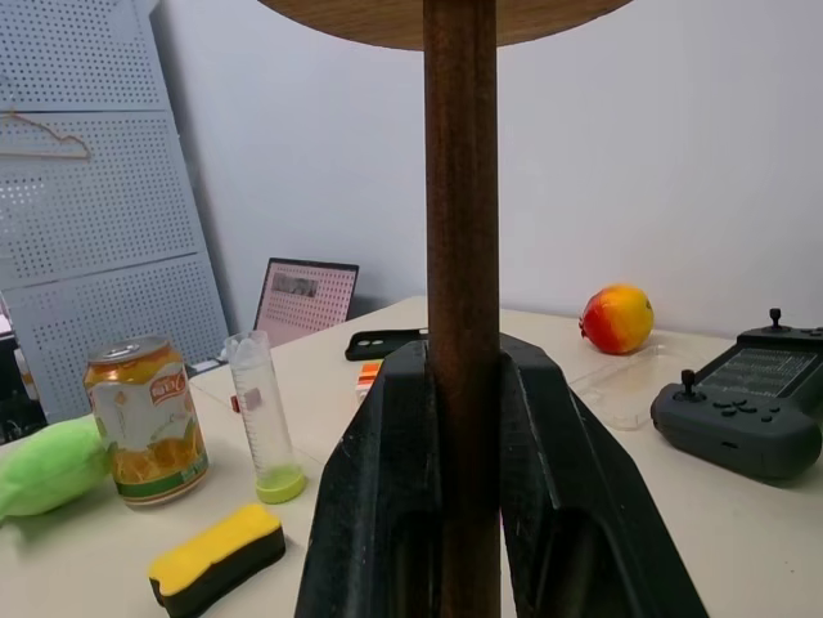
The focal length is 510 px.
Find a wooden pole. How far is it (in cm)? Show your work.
Location: (458, 26)
Opposite edges: (428, 309), (498, 308)
Size in pixels = sqrt((498 - 428)^2 + (309 - 308)^2) = 70 px
True size ≈ 1.1 cm
Distance = focal length * true size / size in pixels = 510 * 1.1 / 70 = 8.0 cm
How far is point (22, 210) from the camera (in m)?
1.092
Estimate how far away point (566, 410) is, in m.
0.070
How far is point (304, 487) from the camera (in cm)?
37.2
